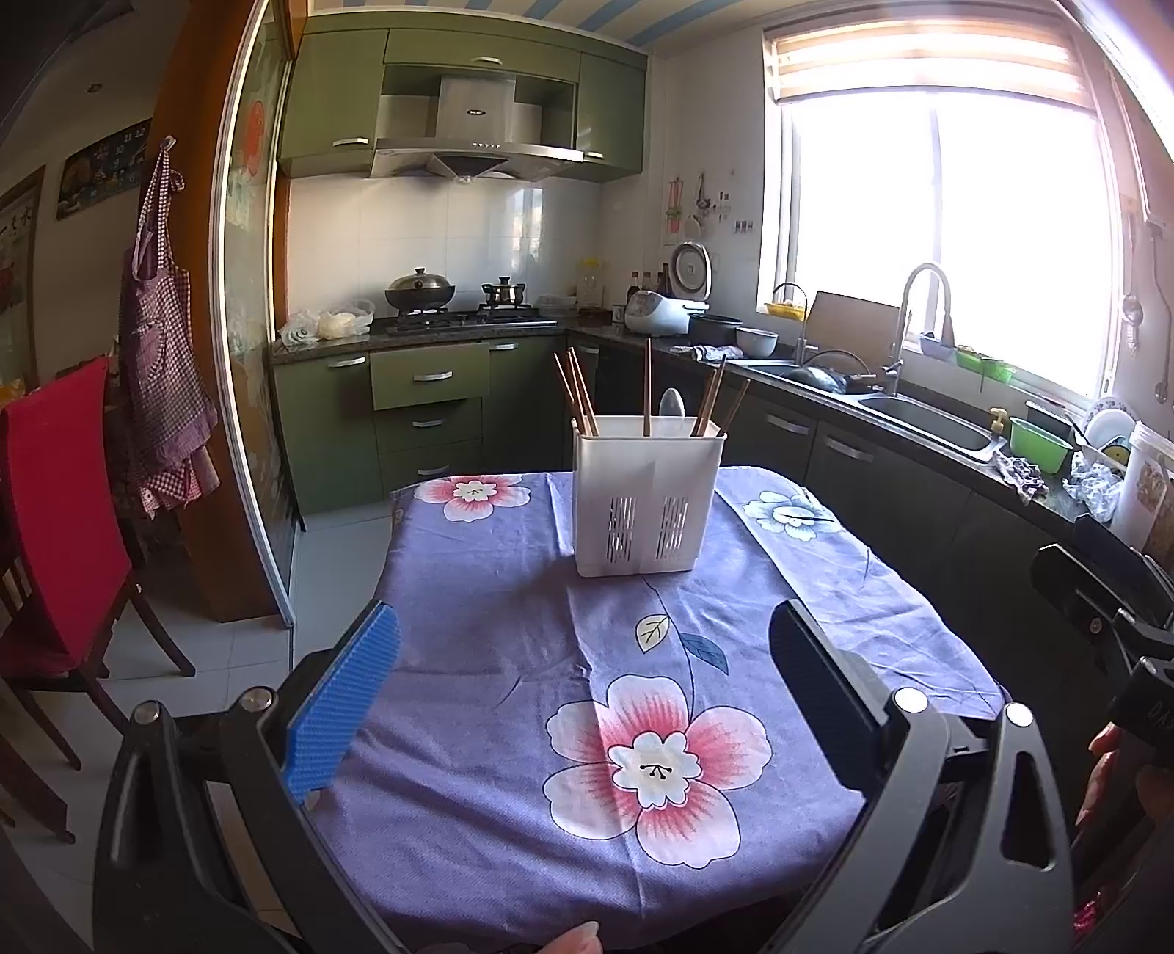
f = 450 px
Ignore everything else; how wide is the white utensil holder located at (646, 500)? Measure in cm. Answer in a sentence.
The white utensil holder located at (646, 500) measures 13.9 centimeters across.
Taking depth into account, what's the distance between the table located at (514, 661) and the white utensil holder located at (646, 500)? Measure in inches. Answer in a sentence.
The table located at (514, 661) and the white utensil holder located at (646, 500) are 7.7 inches apart.
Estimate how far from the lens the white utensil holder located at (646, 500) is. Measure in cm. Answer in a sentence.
The distance between the lens and the white utensil holder located at (646, 500) is 43.3 centimeters.
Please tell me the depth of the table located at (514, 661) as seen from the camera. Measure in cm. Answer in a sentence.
The camera sees the table located at (514, 661) at a depth of 35.7 centimeters.
